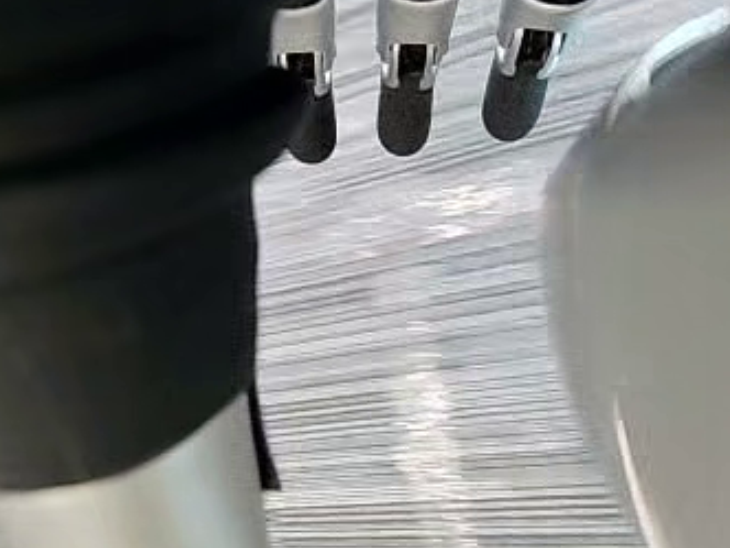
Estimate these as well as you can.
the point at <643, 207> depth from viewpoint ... 16.9 centimetres
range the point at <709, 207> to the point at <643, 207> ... 1.7 centimetres
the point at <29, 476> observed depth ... 6.2 centimetres
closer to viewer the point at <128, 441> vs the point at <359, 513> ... the point at <128, 441>
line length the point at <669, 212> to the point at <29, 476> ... 15.0 centimetres
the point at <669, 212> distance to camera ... 16.4 centimetres
